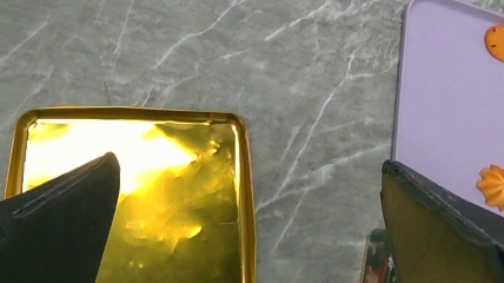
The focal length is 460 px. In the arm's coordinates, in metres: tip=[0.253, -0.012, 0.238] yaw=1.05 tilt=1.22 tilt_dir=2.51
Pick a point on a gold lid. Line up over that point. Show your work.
Gold lid: pixel (127, 229)
Where the gripper would land: (178, 225)
Error right in the picture ≈ -0.038 m
Error up in the picture ≈ -0.004 m
Picture right, in the arm's axes = (cos(yaw), sin(yaw)) = (cos(1.05), sin(1.05)) = (0.498, 0.867)
Picture up, in the arm's axes = (-sin(yaw), cos(yaw)) = (-0.867, 0.498)
Move = error right · picture right + error up · picture up = -0.038 · (0.498, 0.867) + (-0.004) · (-0.867, 0.498) = (-0.015, -0.035) m
Goal = tip + move = (0.253, -0.012) + (-0.015, -0.035) = (0.238, -0.047) m
Length of the move = √((-0.015)² + (-0.035)²) = 0.038 m
Already lined up (within 0.02 m)? 0.038 ≥ 0.02, so no
